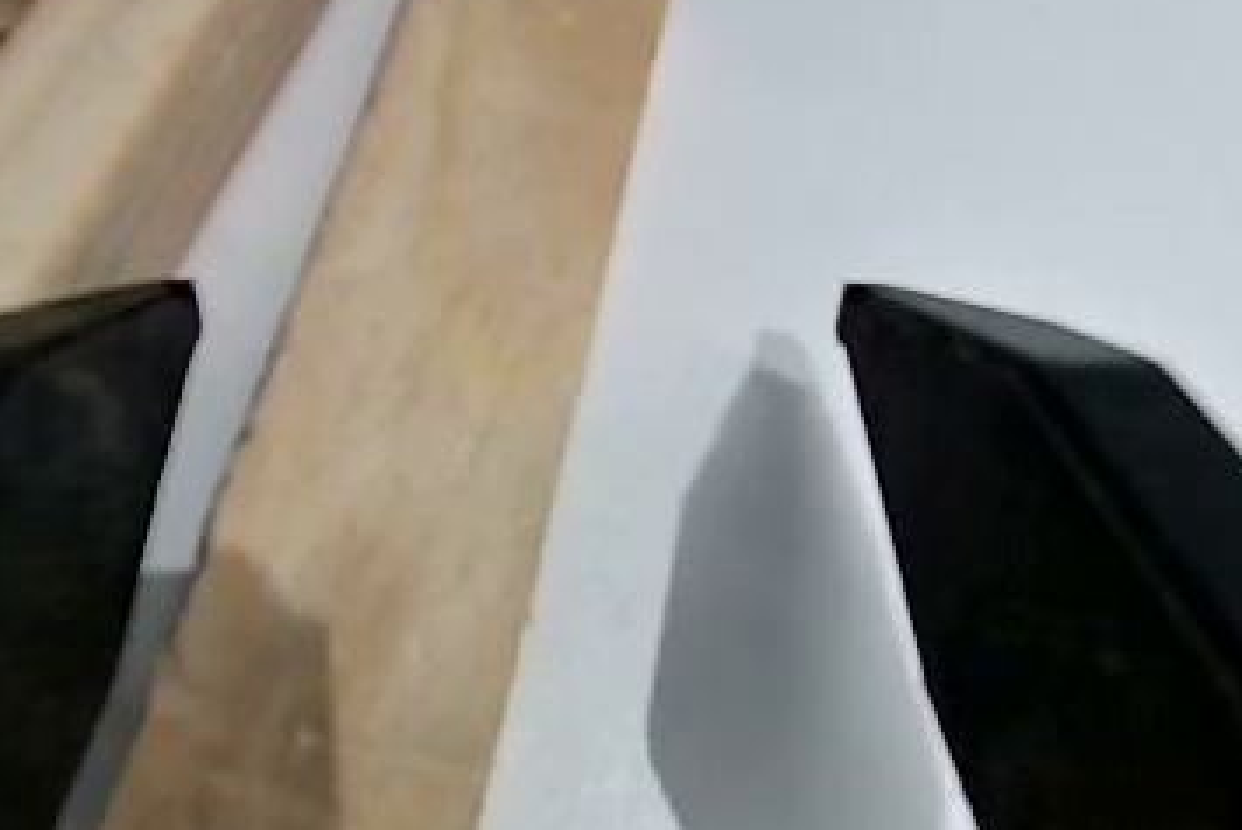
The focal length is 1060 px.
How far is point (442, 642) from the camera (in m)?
0.08
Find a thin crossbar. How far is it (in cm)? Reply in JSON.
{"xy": [470, 369], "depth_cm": 9.3}
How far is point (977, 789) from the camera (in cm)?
7.6
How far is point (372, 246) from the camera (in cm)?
9.6
